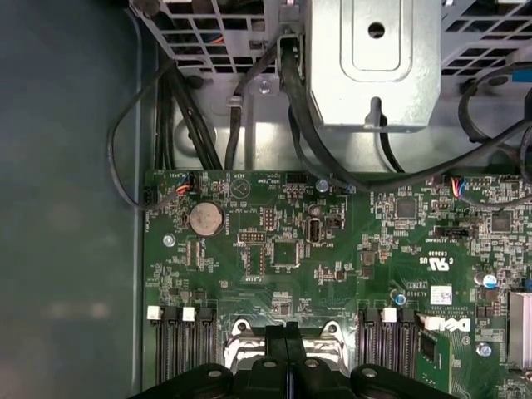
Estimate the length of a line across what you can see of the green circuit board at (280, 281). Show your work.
True size ≈ 23.2 cm
Endpoints: (144, 277), (521, 289)
Apparent size = √((521 − 144)² + (289 − 277)²) = 377 px
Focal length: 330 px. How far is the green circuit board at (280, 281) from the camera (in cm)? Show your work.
Distance from the camera = focal length × true size ÷ apparent size = 330 × 23.2 ÷ 377 = 20.3 cm
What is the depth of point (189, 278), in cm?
20.5
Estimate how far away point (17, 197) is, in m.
0.110
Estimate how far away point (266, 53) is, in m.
0.178
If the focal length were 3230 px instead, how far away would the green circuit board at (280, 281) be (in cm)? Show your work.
Distance from the camera = focal length × true size ÷ apparent size = 3230 × 23.2 ÷ 377 = 198.8 cm
